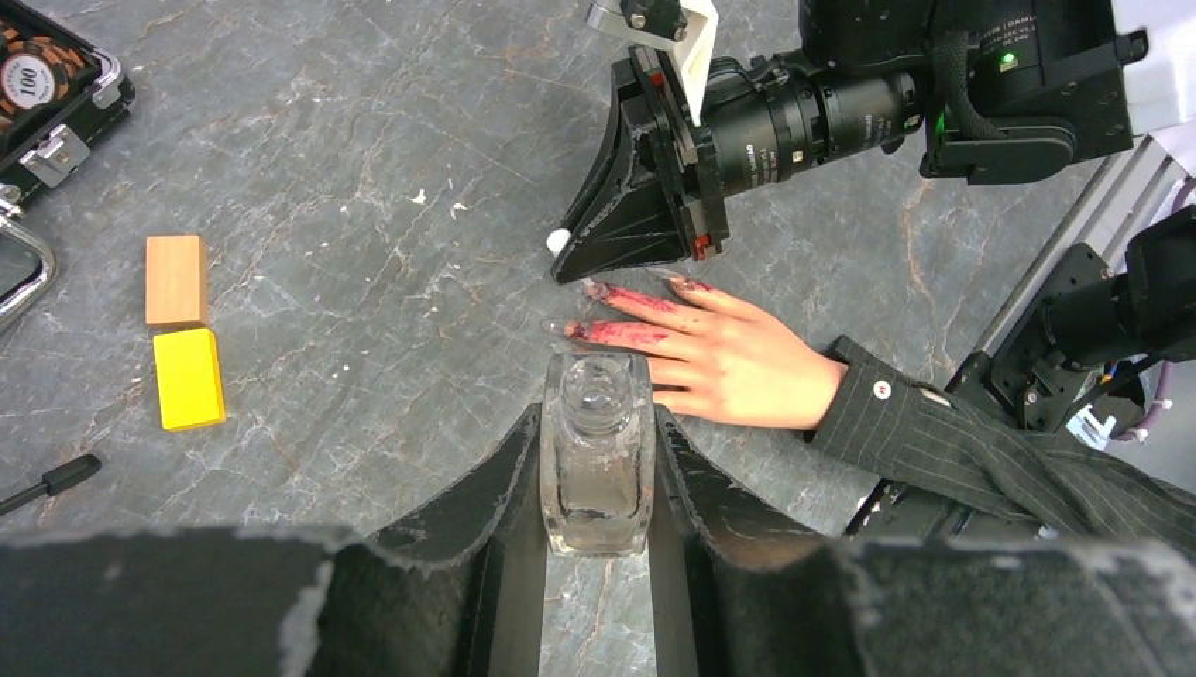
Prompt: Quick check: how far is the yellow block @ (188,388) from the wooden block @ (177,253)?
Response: 7.6 cm

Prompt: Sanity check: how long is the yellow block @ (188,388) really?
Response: 5.0 cm

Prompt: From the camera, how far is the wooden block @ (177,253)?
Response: 32.7 cm

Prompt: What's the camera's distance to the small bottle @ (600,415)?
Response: 11.7 cm

